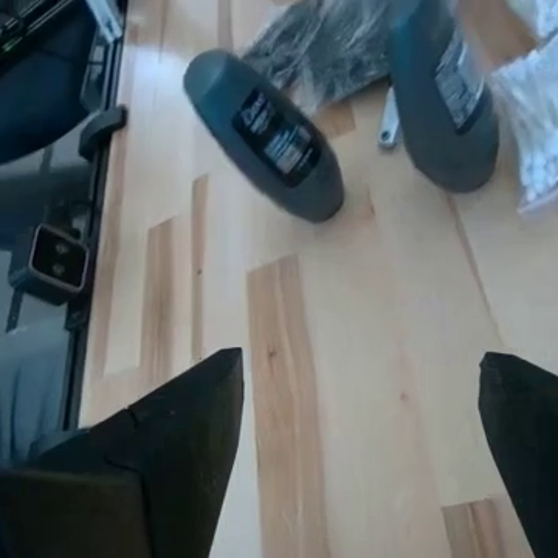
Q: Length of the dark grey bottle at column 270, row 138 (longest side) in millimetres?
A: about 109 millimetres
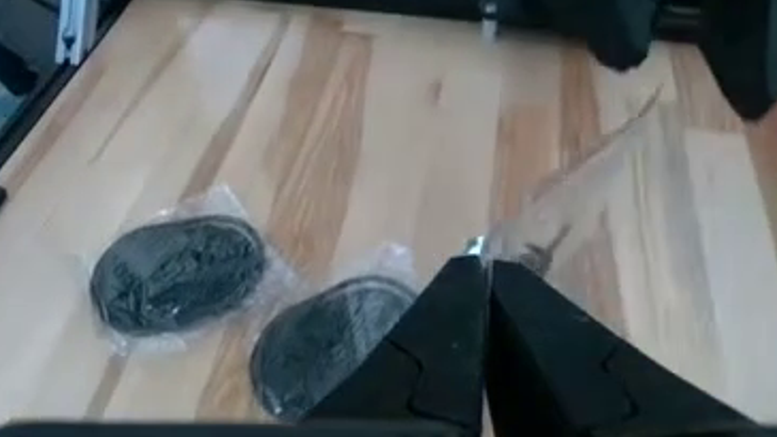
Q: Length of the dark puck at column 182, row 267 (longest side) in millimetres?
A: about 96 millimetres
